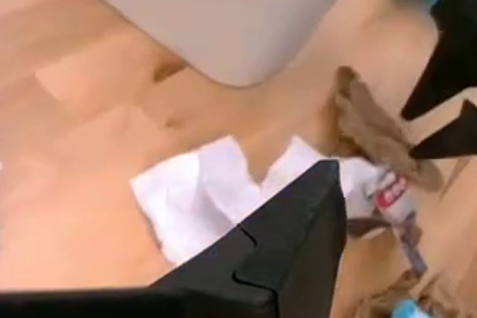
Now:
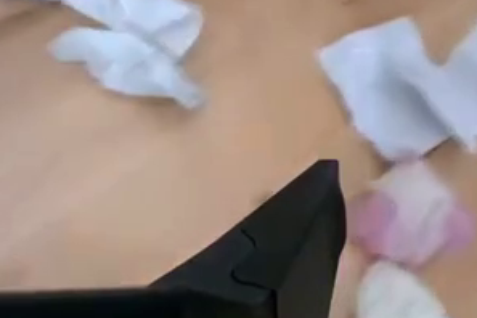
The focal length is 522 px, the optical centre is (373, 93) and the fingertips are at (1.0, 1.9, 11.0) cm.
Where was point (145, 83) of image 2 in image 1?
out of view
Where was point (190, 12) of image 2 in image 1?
out of view
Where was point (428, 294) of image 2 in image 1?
out of view
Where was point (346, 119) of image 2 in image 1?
[157, 247]
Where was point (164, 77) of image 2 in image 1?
out of view
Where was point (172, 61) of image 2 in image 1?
out of view
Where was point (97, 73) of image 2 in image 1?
out of view
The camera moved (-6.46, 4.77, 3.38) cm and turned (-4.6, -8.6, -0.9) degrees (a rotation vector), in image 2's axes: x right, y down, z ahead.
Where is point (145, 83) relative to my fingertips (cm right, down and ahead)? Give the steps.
In image 1: out of view, so can't triangulate
Estimated depth ≈ 23.5 cm
Right of the camera = (x - centre x) × depth / focal length = (145 - 373) × 23.5 / 522 = -10.3 cm
Down from the camera = (y - centre y) × depth / focal length = (83 - 93) × 23.5 / 522 = -0.5 cm
From the fingertips = (right, down, depth) - fingertips = (-10.3, -0.5, 23.5) - (1.0, 1.9, 11.0) = (-11.3, -2.4, 12.5) cm
Is that point where the fingertips would close? no
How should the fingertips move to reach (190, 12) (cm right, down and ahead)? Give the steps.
In image 1: out of view, so can't triangulate
Estimated depth ≈ 25.1 cm
Right of the camera = (x - centre x) × depth / focal length = (190 - 373) × 25.1 / 522 = -8.8 cm
Down from the camera = (y - centre y) × depth / focal length = (12 - 93) × 25.1 / 522 = -3.9 cm
From the fingertips = (right, down, depth) - fingertips = (-8.8, -3.9, 25.1) - (1.0, 1.9, 11.0) = (-9.8, -5.8, 14.1) cm
Is that point where the fingertips would close? no
